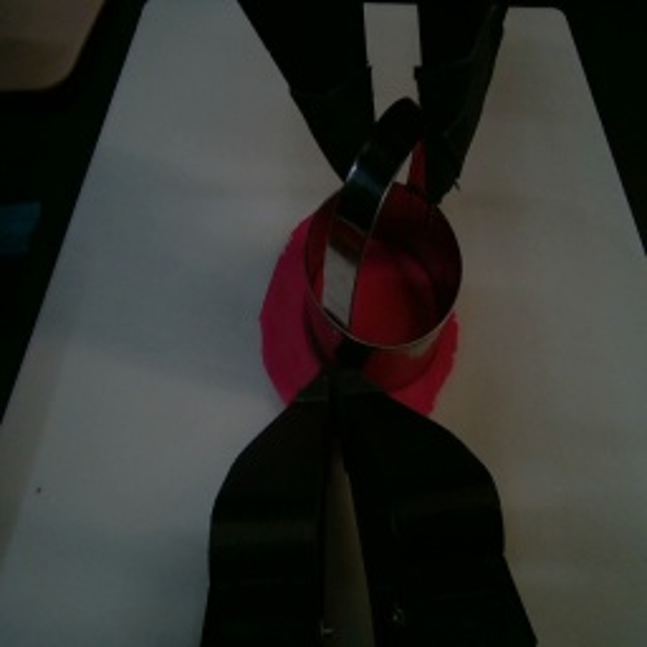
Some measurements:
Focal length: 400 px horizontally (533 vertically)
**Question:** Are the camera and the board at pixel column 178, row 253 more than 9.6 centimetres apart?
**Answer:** yep

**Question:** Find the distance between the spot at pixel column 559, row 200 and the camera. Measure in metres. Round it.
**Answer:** 0.20 metres

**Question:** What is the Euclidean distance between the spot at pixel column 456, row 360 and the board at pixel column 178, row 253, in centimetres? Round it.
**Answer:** 13 centimetres

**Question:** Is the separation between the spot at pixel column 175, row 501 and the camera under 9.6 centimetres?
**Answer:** nope

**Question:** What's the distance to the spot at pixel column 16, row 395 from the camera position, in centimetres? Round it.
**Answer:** 16 centimetres

